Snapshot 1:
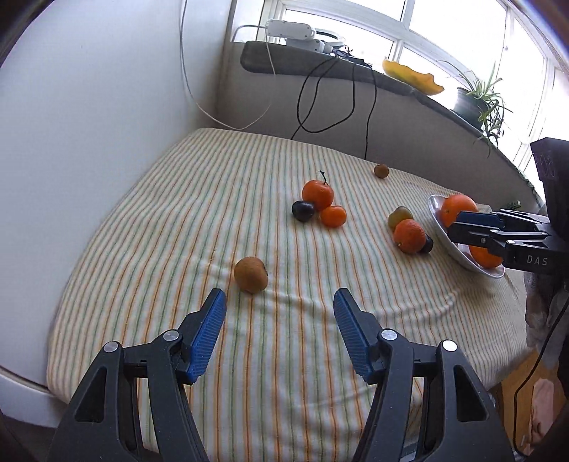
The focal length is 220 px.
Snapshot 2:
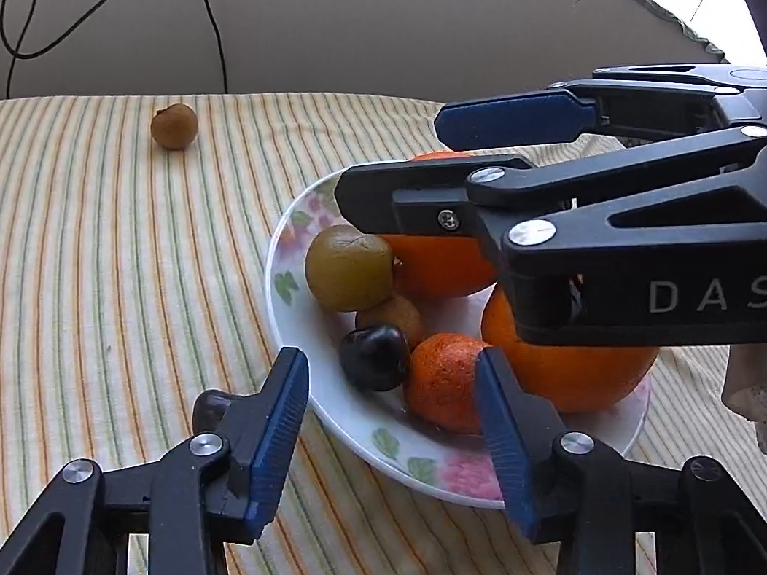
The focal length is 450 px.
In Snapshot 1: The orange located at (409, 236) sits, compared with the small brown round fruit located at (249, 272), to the right in the photo.
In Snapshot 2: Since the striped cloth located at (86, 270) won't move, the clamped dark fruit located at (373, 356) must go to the left in the image to meet it.
